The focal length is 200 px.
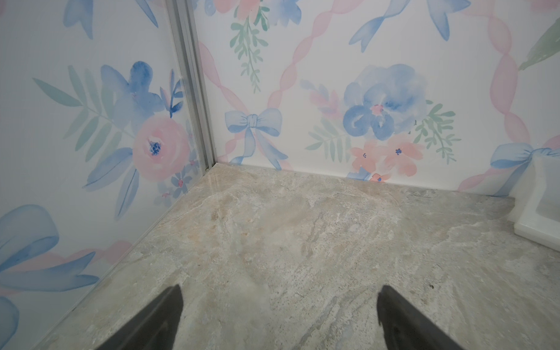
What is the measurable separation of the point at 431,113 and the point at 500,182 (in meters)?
0.21

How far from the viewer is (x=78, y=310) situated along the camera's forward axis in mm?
233

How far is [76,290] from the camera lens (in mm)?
285

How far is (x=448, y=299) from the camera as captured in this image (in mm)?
243

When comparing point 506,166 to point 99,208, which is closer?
point 99,208

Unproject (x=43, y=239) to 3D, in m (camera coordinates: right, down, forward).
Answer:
(-0.287, 0.073, 0.244)

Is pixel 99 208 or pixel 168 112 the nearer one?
pixel 99 208

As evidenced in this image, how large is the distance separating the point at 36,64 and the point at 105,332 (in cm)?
28.3

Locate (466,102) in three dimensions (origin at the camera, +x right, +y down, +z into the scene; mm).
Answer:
(343, -124, 380)

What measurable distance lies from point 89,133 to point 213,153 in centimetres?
27.6

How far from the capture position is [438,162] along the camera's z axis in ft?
1.44

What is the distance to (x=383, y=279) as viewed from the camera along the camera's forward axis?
0.27 m

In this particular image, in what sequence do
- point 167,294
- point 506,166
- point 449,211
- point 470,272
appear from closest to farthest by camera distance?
point 167,294 → point 470,272 → point 449,211 → point 506,166

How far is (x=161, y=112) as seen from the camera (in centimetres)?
40.3

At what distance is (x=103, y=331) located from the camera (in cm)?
21.6

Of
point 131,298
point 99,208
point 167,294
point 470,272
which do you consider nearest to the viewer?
point 167,294

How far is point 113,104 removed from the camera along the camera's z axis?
0.31 meters

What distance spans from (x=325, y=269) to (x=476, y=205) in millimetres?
333

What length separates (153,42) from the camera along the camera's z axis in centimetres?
36.9

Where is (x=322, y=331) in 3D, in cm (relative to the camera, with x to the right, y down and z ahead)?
(4.6, 15.7, 21.6)

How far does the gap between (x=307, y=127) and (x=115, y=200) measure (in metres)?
0.38

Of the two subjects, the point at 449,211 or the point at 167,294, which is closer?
the point at 167,294

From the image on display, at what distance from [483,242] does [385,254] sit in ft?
0.53
